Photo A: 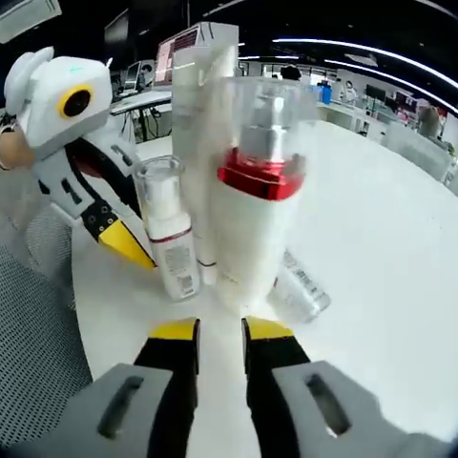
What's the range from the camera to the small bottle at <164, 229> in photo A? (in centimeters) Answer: 11.4 centimetres
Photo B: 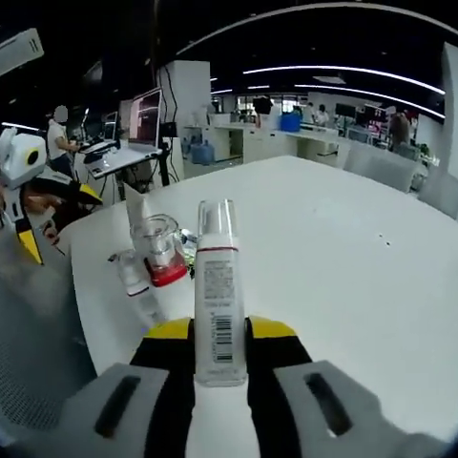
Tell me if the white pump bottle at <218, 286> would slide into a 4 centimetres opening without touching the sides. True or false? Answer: True
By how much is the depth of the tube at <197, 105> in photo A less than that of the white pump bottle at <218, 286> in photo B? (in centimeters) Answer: 2.2 centimetres
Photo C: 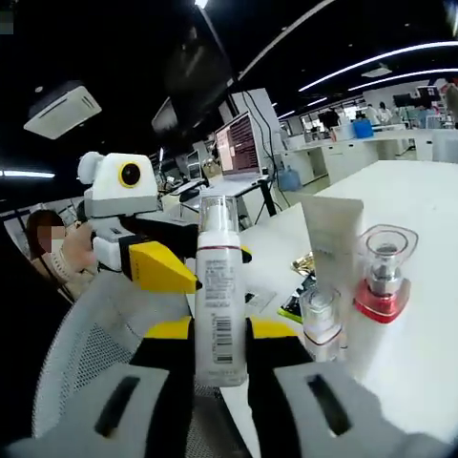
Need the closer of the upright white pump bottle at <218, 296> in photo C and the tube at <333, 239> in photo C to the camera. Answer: The upright white pump bottle
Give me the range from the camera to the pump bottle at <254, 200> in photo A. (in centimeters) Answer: 8.5 centimetres
